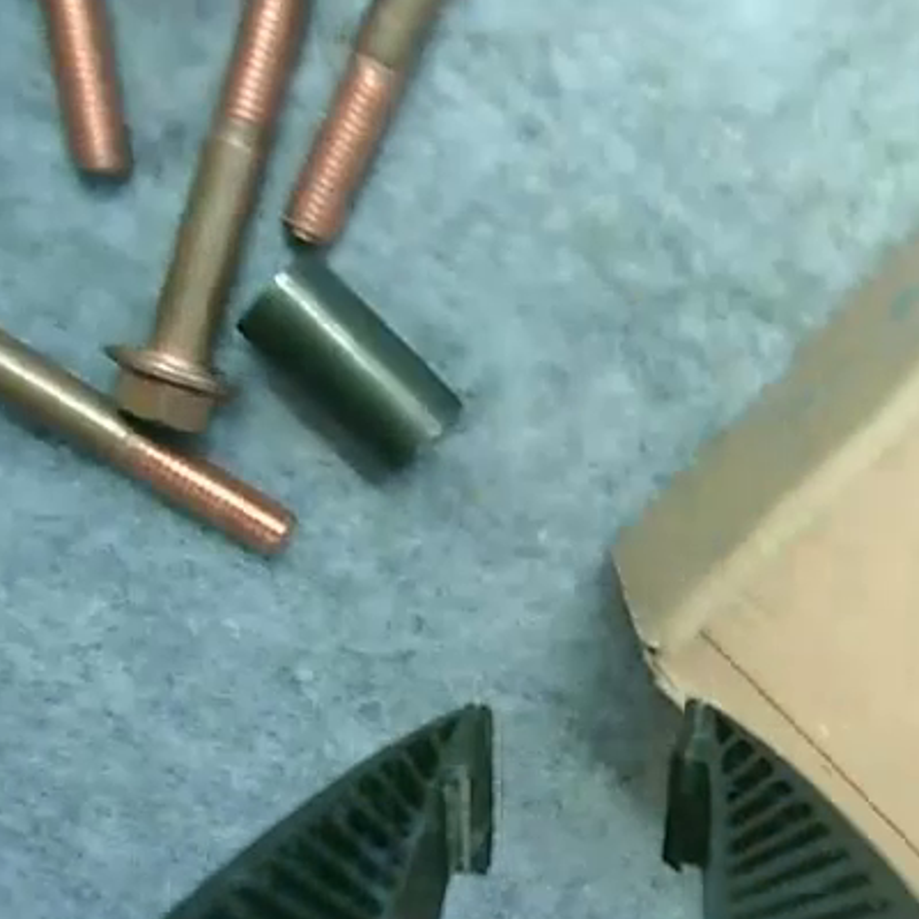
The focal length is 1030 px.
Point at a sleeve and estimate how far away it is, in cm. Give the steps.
Location: (350, 366)
Endpoints: (267, 283), (433, 442)
Size in pixels = √((433 − 267)² + (442 − 283)²) = 230 px
Actual size ≈ 3.5 cm
Depth = focal length × actual size ÷ size in pixels = 1030 × 3.5 ÷ 230 = 15.7 cm
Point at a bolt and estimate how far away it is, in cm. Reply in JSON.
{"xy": [56, 396], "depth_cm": 16.6}
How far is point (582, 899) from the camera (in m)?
0.205
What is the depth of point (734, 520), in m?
0.145
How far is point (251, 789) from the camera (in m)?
0.194
